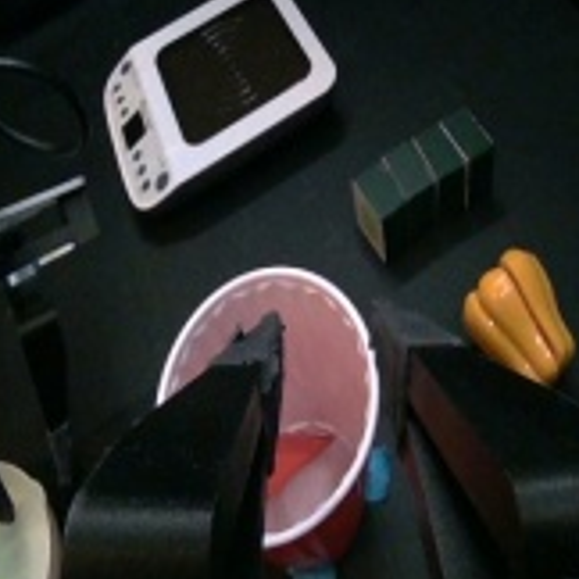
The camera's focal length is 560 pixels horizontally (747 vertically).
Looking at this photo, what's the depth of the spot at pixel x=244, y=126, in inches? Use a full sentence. The spot at pixel x=244, y=126 has a depth from the camera of 17.0 inches.
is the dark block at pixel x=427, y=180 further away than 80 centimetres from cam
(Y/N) N.
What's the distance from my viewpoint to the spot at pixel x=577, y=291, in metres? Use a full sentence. From the lens, the spot at pixel x=577, y=291 is about 0.357 metres away.
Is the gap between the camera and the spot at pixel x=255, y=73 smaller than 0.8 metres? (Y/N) Y.
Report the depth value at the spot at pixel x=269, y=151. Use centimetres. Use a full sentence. The spot at pixel x=269, y=151 has a depth from the camera of 46.1 centimetres.
